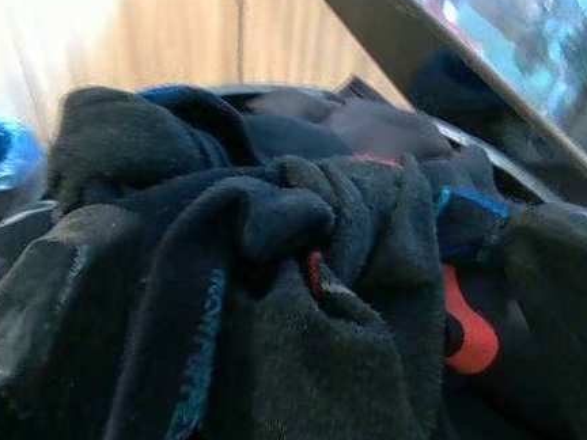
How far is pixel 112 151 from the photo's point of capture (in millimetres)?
152

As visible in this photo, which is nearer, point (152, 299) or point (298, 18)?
point (152, 299)

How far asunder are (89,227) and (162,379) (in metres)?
0.050

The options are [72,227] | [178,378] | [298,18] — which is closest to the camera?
[72,227]

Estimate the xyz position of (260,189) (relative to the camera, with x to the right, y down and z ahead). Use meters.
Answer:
(-0.009, -0.008, 0.147)

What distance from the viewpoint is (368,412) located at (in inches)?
5.08

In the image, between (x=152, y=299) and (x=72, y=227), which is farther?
(x=152, y=299)

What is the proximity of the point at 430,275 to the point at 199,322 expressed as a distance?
0.268ft

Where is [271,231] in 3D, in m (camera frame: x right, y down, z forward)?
(-0.006, 0.003, 0.142)

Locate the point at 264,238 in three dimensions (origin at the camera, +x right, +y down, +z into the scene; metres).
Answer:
(-0.008, 0.005, 0.140)

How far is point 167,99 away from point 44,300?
126 millimetres

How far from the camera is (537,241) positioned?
0.094 meters

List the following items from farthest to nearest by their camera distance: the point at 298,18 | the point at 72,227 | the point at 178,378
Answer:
1. the point at 298,18
2. the point at 178,378
3. the point at 72,227

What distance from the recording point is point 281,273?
0.461 ft

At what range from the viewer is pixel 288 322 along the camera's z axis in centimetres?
13.2

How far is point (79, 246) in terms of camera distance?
0.071 meters

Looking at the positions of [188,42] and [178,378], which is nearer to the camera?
[178,378]

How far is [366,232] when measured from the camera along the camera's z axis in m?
0.164

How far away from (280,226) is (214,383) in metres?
0.043

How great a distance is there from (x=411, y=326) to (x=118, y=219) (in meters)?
0.108

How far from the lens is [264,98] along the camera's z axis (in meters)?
0.293

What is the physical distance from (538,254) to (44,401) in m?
0.078

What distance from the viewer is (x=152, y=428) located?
0.111 m
